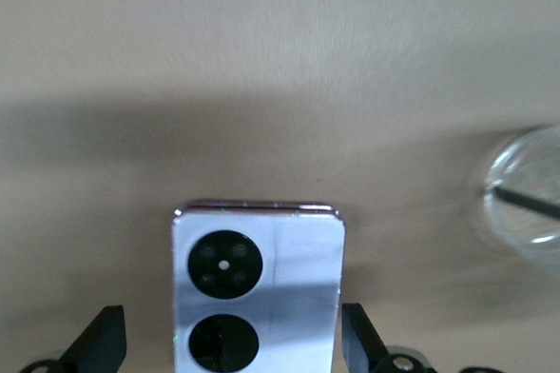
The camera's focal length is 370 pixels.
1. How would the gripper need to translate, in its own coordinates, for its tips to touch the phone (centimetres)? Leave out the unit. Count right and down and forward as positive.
(+1.1, -2.4, -0.7)
